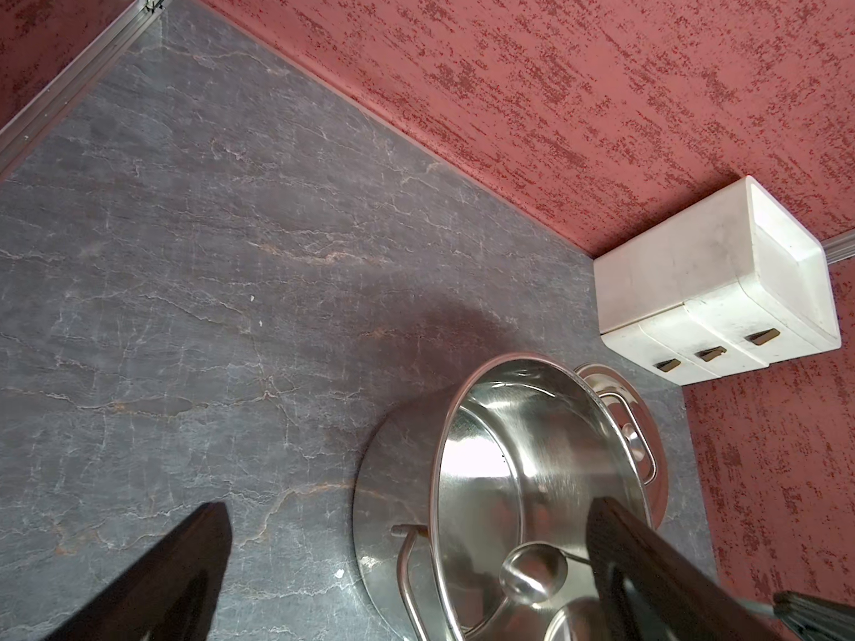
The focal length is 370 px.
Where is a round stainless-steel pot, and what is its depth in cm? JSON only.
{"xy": [488, 464], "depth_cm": 49.4}
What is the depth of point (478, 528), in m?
0.457
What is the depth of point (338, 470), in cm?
40.1
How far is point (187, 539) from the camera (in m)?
0.079
